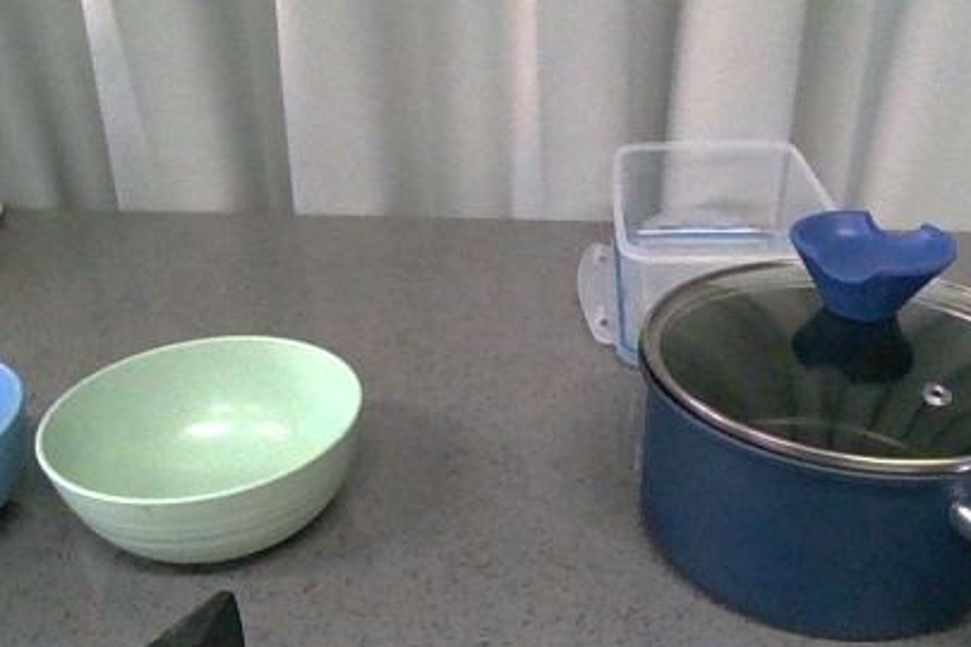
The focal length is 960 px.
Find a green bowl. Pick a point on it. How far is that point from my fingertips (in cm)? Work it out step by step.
Where the fingertips would meet: pixel (613, 618), depth ≈ 10.0 cm
Green bowl: pixel (197, 451), depth ≈ 46.0 cm
Ahead = object depth - fingertip depth = 46.0 - 10.0 = 36.0 cm
Right of the fingertips ≈ -17.2 cm
Down from the fingertips ≈ 0.0 cm
Total distance = √(ahead² + right² + down²) = √(36.0² + (-17.2)² + 0.0²) = 39.9 cm
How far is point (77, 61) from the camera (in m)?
0.746
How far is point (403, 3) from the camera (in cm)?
70.6
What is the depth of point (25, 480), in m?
0.460
